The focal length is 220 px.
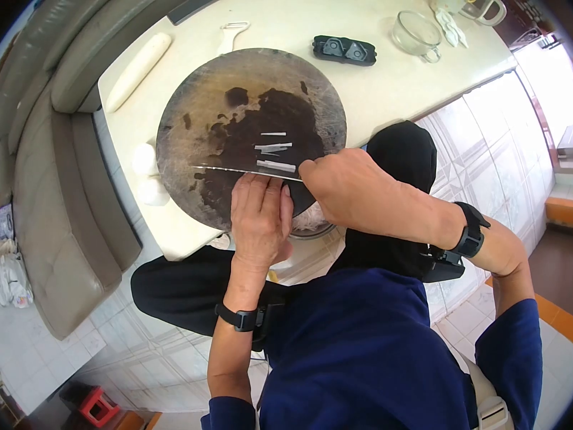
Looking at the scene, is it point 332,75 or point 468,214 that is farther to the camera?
point 332,75

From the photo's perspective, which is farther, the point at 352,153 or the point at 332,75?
the point at 332,75

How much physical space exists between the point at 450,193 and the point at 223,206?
94.6cm

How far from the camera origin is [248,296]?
30.0cm

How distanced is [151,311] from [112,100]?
0.463 meters

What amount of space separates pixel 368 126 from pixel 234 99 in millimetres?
222

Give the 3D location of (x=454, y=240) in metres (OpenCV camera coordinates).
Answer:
(0.169, 0.023, 0.173)

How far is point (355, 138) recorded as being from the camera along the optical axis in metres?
0.339

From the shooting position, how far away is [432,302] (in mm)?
846

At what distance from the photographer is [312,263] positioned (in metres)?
0.840

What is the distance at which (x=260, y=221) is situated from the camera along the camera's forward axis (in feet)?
0.864

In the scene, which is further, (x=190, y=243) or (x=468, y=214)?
(x=190, y=243)

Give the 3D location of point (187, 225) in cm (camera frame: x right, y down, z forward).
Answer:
(-18.0, 1.8, 37.4)

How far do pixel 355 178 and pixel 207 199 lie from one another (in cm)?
22.7

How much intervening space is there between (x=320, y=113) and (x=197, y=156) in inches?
7.87

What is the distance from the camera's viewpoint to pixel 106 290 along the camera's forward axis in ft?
1.802

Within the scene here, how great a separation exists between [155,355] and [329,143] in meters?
1.494

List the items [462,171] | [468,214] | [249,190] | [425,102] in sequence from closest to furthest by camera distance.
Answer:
[468,214] → [249,190] → [425,102] → [462,171]

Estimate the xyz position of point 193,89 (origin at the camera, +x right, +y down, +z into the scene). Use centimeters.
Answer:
(-15.8, -21.7, 30.9)

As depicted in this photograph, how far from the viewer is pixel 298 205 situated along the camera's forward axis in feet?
1.043

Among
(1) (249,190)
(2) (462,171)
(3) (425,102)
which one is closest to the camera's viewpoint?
(1) (249,190)

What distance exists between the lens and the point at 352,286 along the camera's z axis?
1.153ft

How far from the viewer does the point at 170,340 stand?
95.7cm
